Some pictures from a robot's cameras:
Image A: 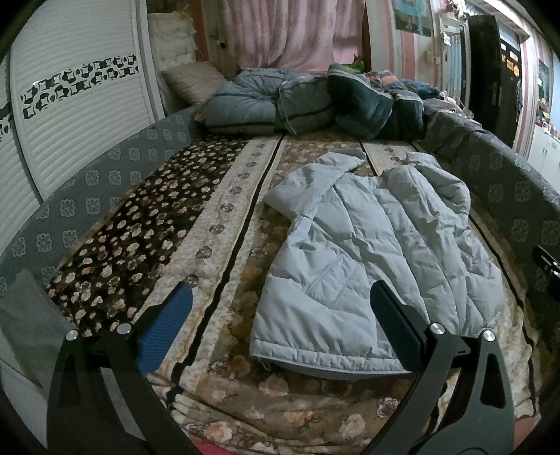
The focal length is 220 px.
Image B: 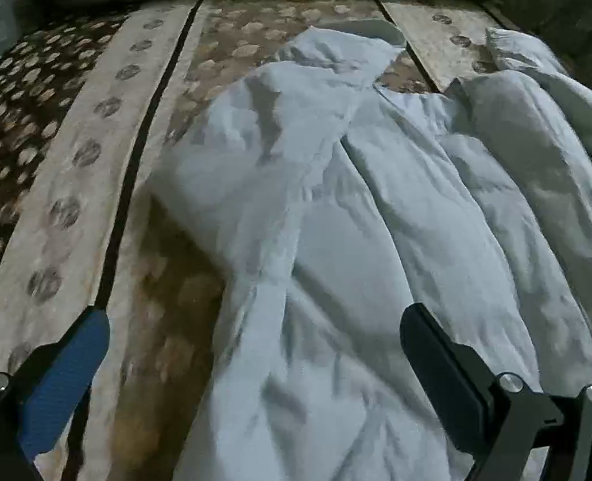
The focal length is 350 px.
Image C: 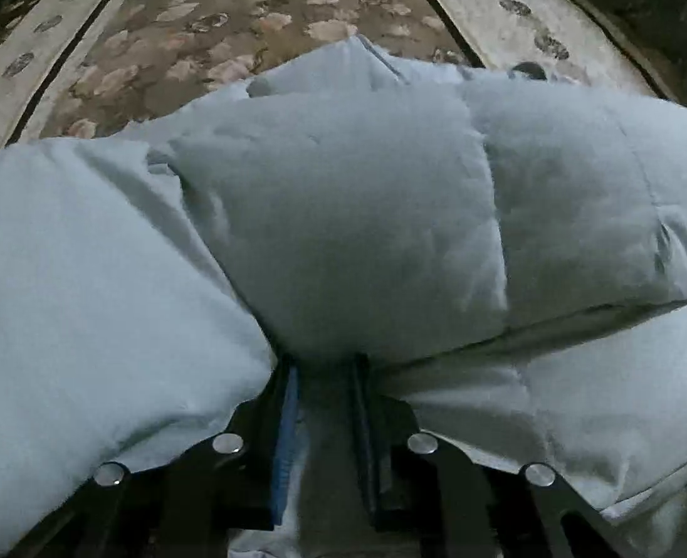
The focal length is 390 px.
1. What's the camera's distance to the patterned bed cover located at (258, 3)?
32.0 cm
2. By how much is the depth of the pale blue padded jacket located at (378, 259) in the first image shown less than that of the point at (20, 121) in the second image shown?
9.1 cm
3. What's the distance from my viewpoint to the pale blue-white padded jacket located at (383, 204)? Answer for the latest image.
10.9 cm
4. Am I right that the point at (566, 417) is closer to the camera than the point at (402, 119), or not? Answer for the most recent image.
yep
